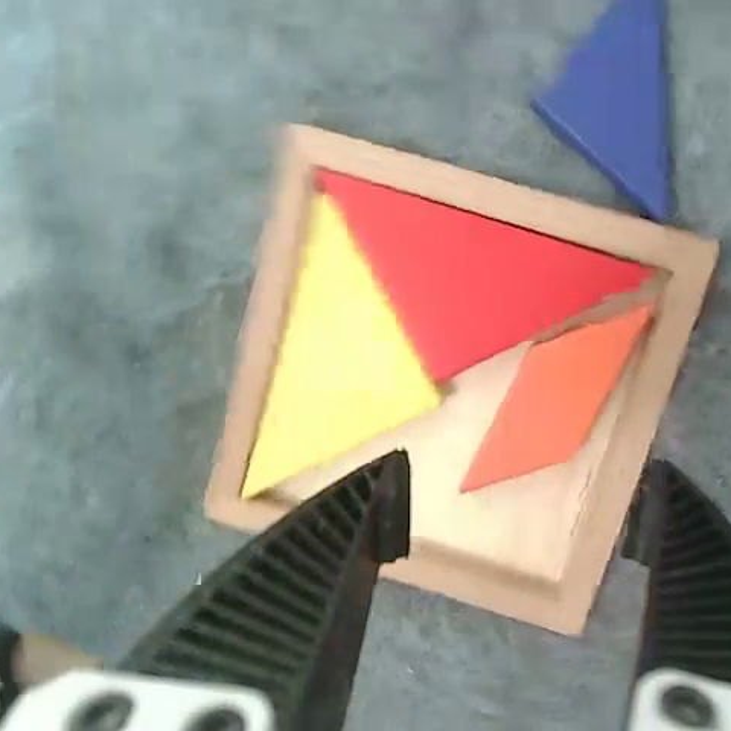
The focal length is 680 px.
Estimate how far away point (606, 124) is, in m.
0.180
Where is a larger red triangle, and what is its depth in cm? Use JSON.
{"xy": [475, 274], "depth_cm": 19.0}
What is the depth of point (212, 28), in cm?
19.4
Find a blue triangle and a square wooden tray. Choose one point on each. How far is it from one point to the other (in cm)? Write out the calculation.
Blue triangle: pixel (620, 99), depth ≈ 17.9 cm
Square wooden tray: pixel (491, 203), depth ≈ 18.7 cm
Offset across the image ≈ 4.1 cm
Depth offset = 18.7 − 17.9 = 0.8 cm
Total distance = √(offset across the image² + depth offset²) = √(4.1² + 0.8²) = 4.2 cm
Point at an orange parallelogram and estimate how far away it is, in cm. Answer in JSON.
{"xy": [559, 399], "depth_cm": 19.4}
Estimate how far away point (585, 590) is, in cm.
20.5
